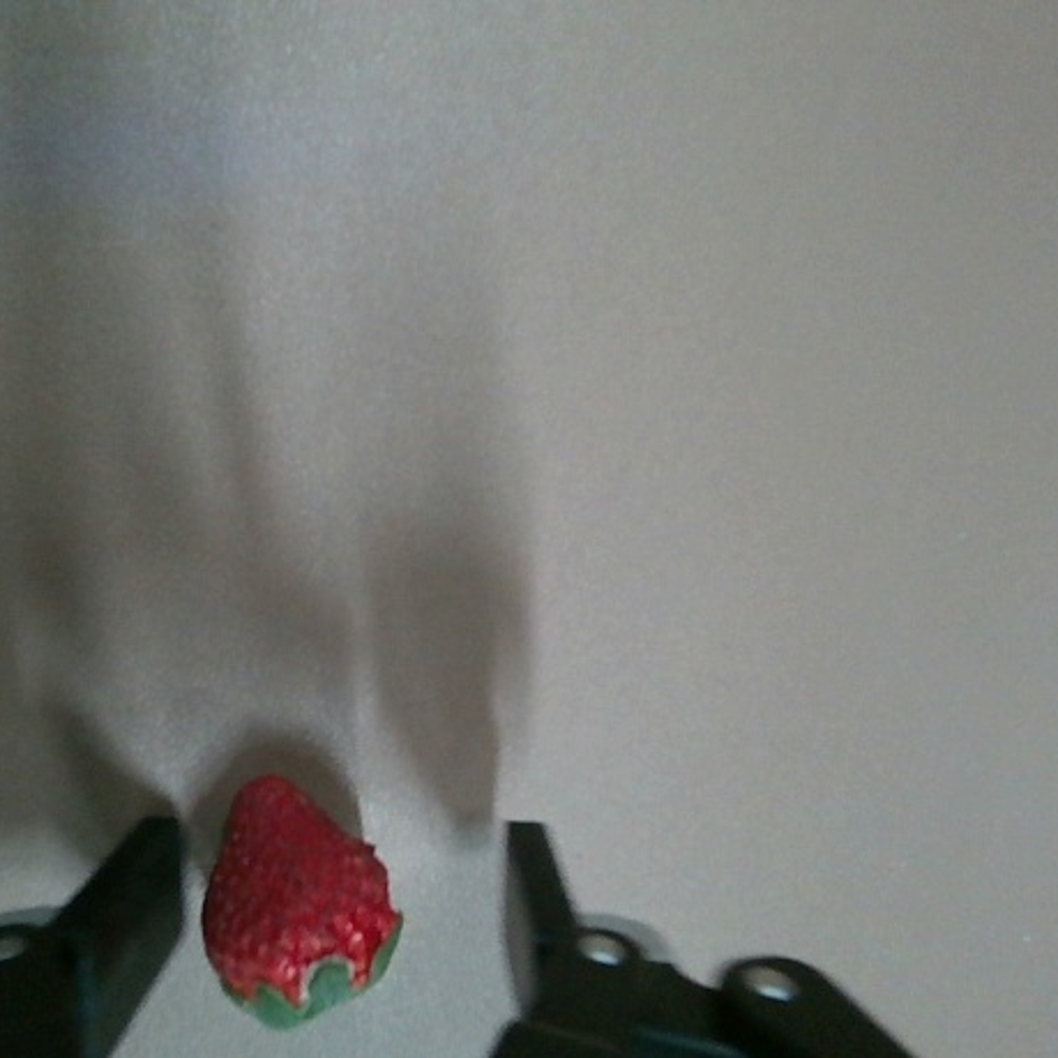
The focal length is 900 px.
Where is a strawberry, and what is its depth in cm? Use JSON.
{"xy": [303, 927], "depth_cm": 13.2}
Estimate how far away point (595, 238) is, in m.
0.142
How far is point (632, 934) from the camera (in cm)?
18.2
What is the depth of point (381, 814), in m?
0.160
